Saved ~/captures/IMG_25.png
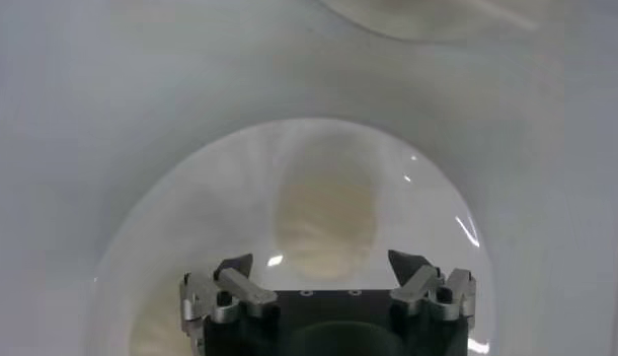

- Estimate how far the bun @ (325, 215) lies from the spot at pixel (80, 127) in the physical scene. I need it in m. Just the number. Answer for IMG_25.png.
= 0.184
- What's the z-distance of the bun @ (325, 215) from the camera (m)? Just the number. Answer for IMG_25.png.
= 0.263
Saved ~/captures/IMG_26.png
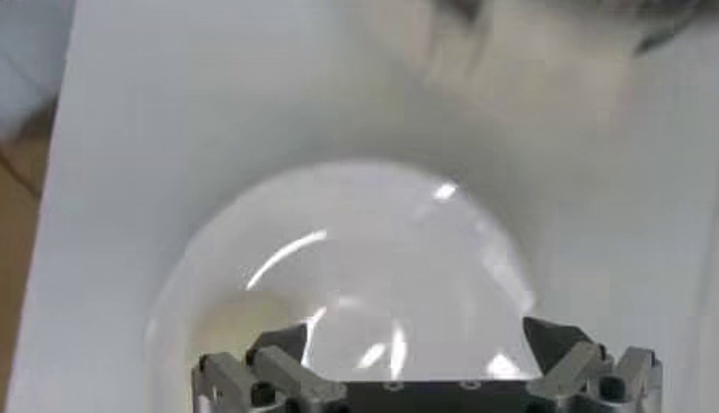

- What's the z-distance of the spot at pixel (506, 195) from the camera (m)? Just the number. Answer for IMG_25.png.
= 0.318
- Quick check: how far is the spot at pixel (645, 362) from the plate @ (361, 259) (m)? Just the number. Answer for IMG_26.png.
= 0.280
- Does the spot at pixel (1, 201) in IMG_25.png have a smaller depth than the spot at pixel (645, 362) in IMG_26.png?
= Nope
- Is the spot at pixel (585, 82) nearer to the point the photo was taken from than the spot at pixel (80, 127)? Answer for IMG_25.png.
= Nope
